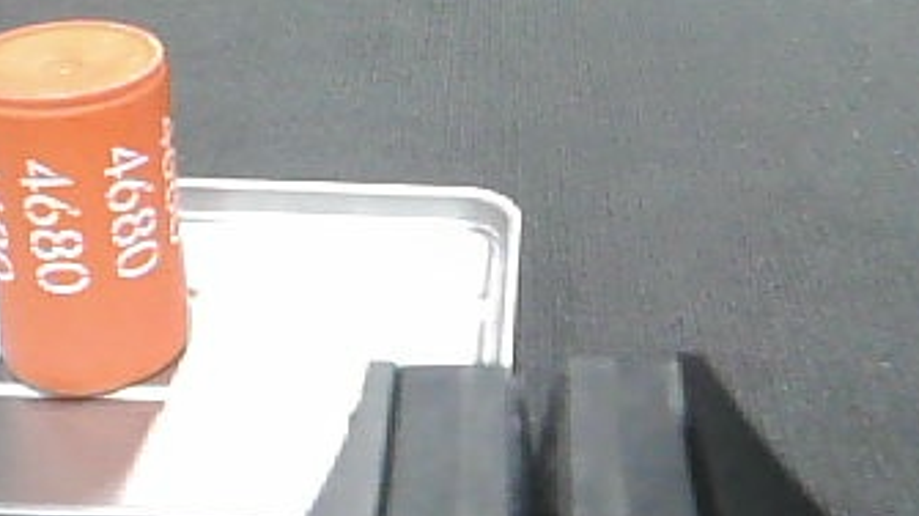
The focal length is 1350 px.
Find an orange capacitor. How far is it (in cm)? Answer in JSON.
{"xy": [67, 100], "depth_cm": 30.5}
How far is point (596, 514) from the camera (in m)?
0.10
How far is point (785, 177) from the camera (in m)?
0.45
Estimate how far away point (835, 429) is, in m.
0.33
